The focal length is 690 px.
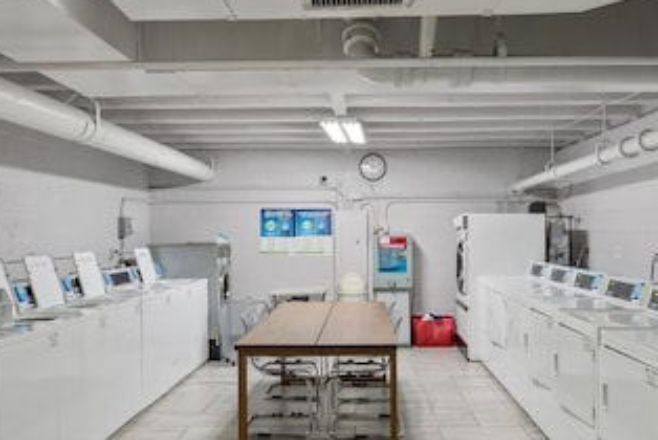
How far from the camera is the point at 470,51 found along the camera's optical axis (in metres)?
3.59

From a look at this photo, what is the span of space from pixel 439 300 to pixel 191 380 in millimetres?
3701

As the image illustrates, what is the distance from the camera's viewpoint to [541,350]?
16.8 feet

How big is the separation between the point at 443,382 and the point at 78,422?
145 inches

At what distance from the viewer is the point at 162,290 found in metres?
6.84

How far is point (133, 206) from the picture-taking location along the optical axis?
853cm

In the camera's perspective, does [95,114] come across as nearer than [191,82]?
No

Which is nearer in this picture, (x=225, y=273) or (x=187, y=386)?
(x=187, y=386)

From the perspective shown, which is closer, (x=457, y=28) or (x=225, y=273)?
(x=457, y=28)

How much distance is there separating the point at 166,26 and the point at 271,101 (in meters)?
2.16

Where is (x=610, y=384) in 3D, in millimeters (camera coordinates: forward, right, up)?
(3691, 1523, -888)

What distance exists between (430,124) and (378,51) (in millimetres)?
4074

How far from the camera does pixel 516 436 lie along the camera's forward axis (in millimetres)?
5075

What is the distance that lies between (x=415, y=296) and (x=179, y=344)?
3.60 meters

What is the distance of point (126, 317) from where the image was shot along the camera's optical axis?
559 cm

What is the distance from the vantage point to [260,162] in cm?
926

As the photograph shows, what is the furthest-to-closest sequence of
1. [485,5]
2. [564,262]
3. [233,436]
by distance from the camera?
[564,262]
[233,436]
[485,5]

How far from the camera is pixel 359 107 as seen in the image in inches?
256

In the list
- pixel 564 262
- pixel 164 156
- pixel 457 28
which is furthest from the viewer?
pixel 564 262

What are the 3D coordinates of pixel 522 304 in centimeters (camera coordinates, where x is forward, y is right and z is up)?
(578, 164, -72)

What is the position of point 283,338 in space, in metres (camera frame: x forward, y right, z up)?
(4.98, -0.32, -0.86)

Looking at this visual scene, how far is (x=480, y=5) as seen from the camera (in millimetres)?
2592

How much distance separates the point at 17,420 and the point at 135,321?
6.82ft
